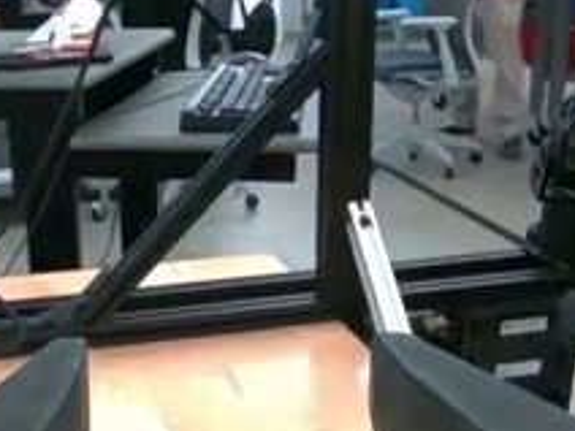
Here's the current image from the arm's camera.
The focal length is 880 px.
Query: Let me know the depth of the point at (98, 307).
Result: Roughly 0.707 meters from the viewpoint.
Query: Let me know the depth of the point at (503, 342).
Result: Roughly 0.830 meters from the viewpoint.
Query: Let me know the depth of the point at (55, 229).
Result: Roughly 1.183 meters from the viewpoint.
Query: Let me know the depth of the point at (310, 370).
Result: Roughly 0.691 meters from the viewpoint.
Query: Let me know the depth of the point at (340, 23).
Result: Roughly 0.706 meters from the viewpoint.
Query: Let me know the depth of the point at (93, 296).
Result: Roughly 0.705 meters from the viewpoint.
